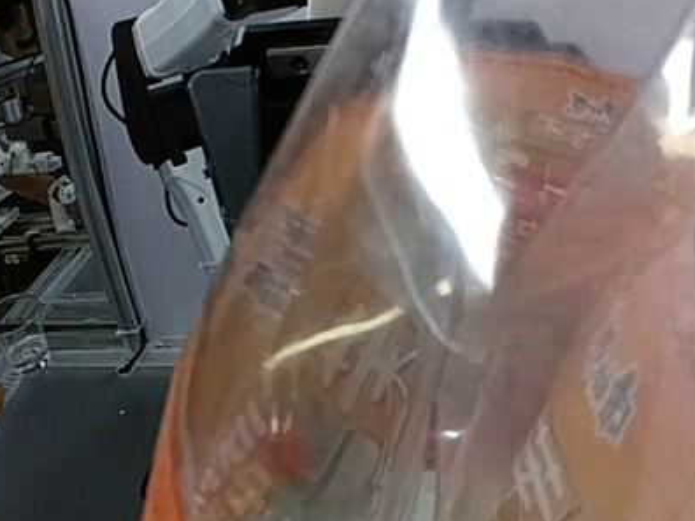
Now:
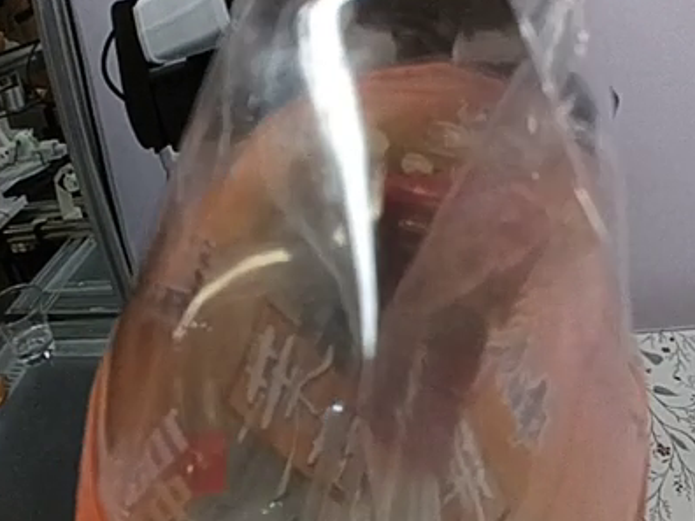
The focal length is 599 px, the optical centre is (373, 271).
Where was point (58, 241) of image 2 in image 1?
[52, 253]
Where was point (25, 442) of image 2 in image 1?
[21, 450]
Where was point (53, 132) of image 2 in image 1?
[50, 144]
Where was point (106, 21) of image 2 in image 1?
[106, 41]
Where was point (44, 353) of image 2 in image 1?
[40, 363]
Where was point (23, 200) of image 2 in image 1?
[16, 212]
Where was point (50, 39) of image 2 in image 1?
[51, 50]
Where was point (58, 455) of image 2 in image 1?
[55, 463]
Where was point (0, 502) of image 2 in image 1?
out of view
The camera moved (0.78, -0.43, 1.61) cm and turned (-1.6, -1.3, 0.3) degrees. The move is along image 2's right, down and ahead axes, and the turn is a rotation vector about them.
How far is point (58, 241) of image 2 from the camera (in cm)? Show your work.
Same point in image 1: (52, 253)
Lens distortion: too large to triangulate
Estimated depth ≈ 108.1 cm
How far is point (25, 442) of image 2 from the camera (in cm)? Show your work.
Same point in image 1: (21, 450)
Lens distortion: too large to triangulate
Estimated depth ≈ 61.6 cm
